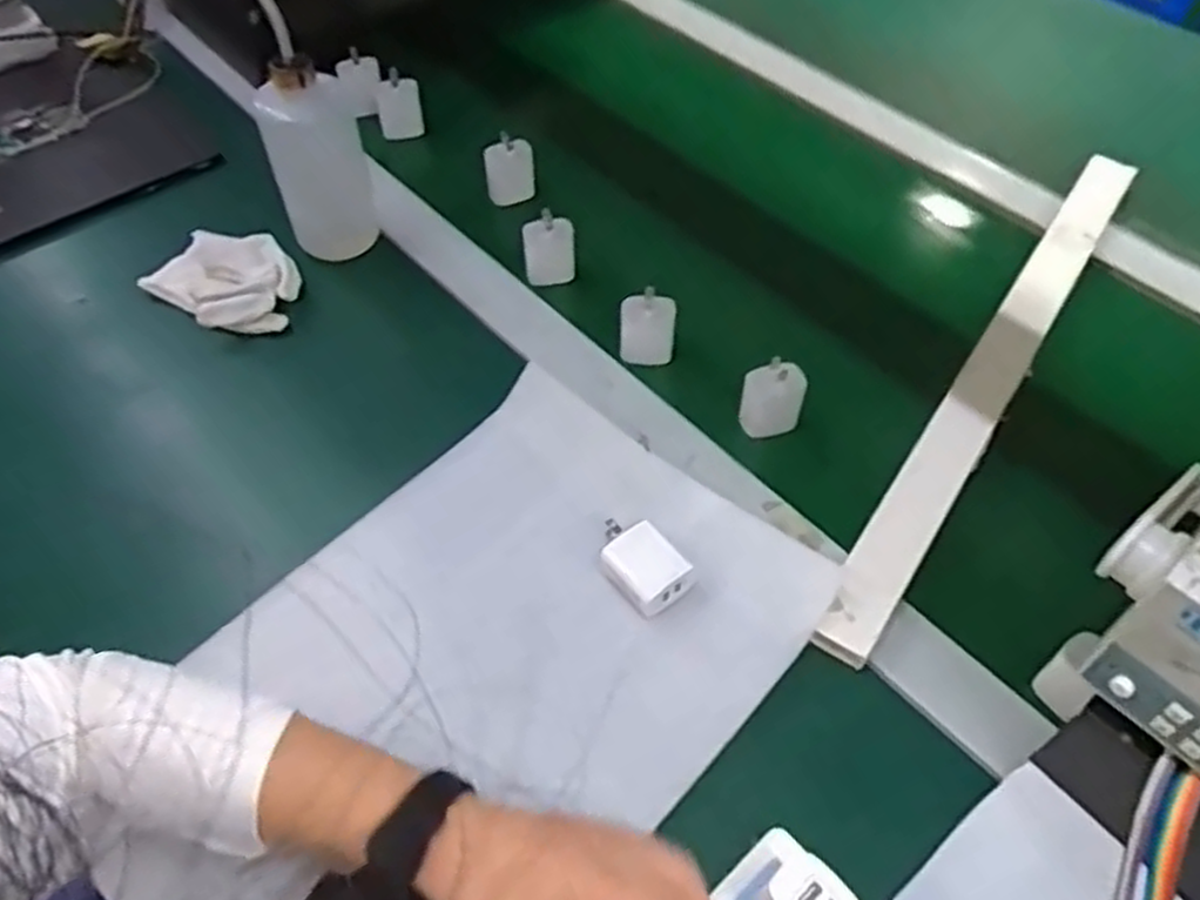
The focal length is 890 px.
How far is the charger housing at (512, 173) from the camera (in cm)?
82.6
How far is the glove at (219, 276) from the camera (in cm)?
73.5
